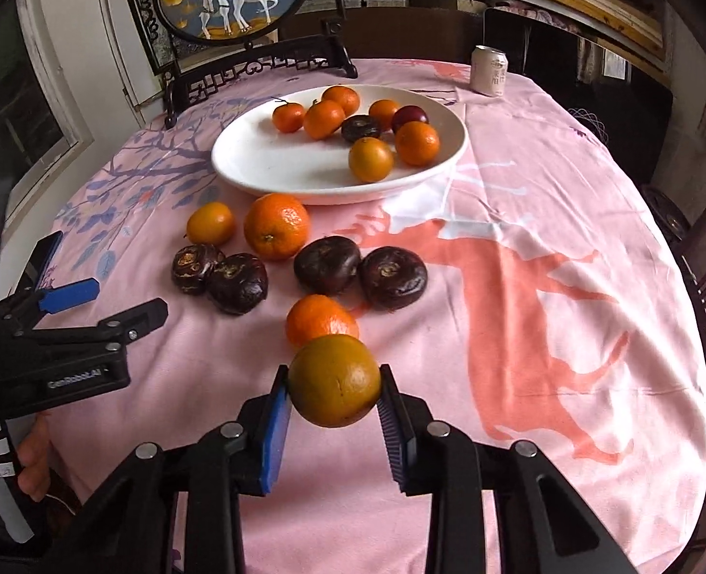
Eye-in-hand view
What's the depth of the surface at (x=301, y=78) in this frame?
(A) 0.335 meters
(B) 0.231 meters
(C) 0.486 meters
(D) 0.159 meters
(C)
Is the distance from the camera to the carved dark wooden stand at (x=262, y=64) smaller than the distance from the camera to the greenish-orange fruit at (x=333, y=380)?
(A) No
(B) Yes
(A)
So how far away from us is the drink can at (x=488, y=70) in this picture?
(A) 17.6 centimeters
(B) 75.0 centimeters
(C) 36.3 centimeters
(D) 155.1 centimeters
(C)
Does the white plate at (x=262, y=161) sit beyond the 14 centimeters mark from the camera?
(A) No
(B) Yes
(B)
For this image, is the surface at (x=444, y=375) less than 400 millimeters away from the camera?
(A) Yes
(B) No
(A)
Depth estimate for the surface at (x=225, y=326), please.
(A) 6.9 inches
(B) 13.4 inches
(A)
